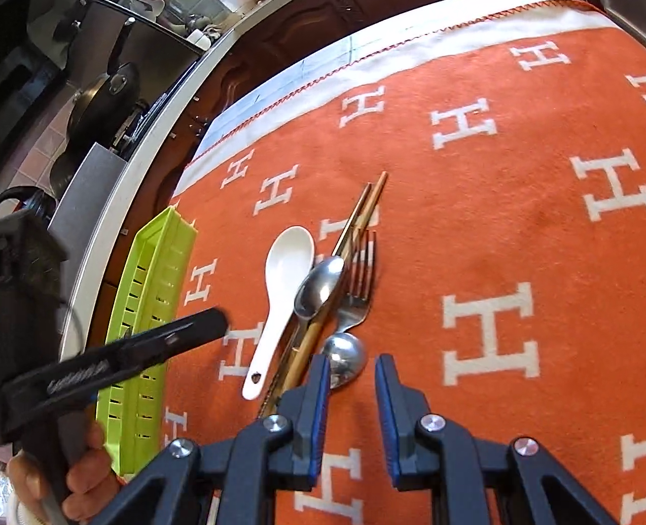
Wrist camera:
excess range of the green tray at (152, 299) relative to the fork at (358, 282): 104 mm.
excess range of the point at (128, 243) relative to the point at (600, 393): 387 mm.
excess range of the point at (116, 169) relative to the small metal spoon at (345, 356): 333 mm.
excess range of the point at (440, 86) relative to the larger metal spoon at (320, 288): 34 mm.
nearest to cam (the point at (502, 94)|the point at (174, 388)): The point at (502, 94).
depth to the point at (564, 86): 147 mm.
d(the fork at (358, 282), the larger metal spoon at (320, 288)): 23 mm.
